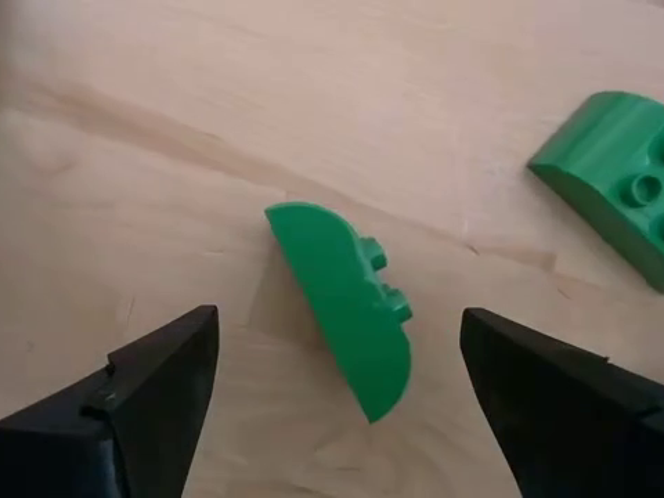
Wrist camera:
the curved green plastic brick distance from fingertips: 17mm.
